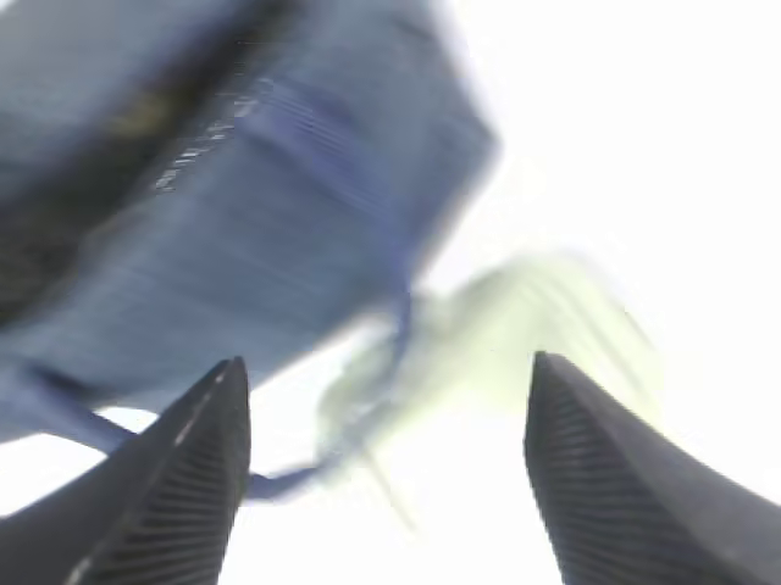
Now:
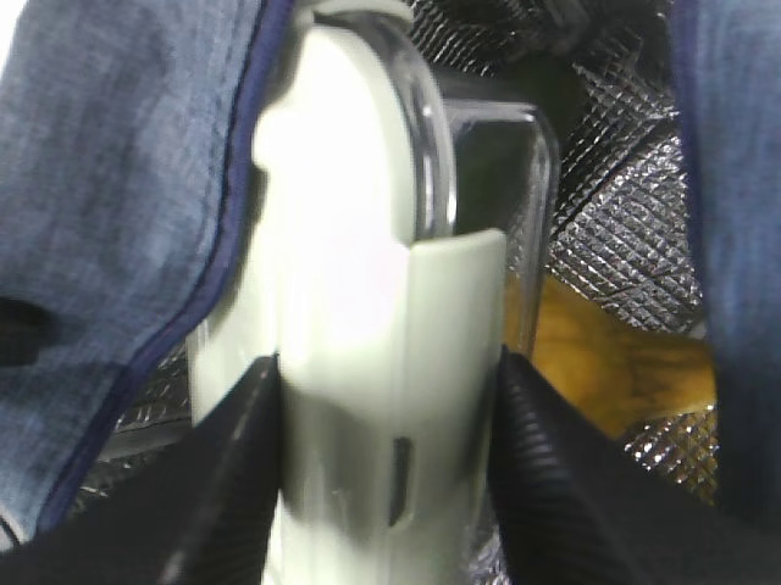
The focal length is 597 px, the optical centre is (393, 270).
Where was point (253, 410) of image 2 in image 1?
on the gripper
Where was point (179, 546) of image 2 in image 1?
on the gripper
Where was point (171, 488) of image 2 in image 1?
on the gripper
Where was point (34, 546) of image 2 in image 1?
on the gripper
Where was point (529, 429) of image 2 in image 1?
on the gripper
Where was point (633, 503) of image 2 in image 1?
on the gripper
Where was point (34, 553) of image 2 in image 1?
on the gripper
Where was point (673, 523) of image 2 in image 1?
on the gripper
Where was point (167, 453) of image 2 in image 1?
on the gripper
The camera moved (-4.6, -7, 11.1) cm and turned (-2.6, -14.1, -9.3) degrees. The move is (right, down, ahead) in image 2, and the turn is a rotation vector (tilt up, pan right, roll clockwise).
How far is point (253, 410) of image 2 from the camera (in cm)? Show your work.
Same point in image 1: it moves with the camera, so can't triangulate
Depth ≈ 9.4 cm
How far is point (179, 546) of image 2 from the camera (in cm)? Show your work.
Same point in image 1: it moves with the camera, so can't triangulate
Depth ≈ 6.2 cm
